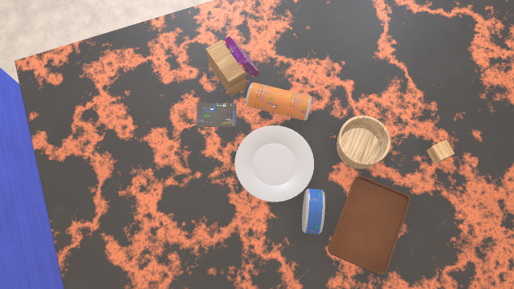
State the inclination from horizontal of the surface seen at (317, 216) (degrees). 22
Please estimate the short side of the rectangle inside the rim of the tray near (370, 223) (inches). 4.4
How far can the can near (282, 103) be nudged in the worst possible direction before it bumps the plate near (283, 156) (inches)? 0.9
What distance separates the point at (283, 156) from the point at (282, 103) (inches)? 4.3
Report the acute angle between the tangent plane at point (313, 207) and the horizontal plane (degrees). 1
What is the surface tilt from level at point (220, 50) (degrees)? 0
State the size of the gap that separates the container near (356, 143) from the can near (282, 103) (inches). 2.9
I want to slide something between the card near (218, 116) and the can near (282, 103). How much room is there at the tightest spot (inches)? 0.9
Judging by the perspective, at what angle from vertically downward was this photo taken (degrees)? 18
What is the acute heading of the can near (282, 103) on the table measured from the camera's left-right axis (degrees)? 15
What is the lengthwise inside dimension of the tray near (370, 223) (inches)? 6.4
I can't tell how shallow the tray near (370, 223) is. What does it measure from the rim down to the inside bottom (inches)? 0.7
